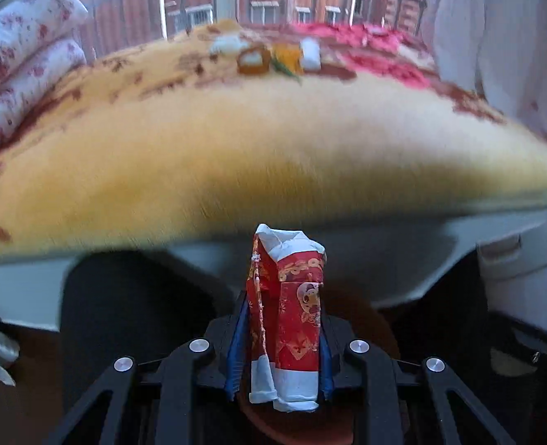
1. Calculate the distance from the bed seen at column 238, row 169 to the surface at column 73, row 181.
The straight-line distance between the bed seen at column 238, row 169 and the surface at column 73, row 181 is 5.2 inches.
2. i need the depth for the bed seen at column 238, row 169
The distance between the lens and the bed seen at column 238, row 169 is 6.4 inches.
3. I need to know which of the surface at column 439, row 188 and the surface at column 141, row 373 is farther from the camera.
Comparing the surface at column 141, row 373 and the surface at column 439, row 188, the more distant object is the surface at column 439, row 188.
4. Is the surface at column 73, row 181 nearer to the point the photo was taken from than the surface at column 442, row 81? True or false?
true
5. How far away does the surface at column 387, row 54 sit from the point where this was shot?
The surface at column 387, row 54 sits 19.6 inches from the camera.
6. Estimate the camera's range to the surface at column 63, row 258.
From the viewpoint of this photo, the surface at column 63, row 258 is 6.5 inches away.
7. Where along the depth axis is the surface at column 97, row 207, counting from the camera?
The surface at column 97, row 207 is at a depth of 5.9 inches.
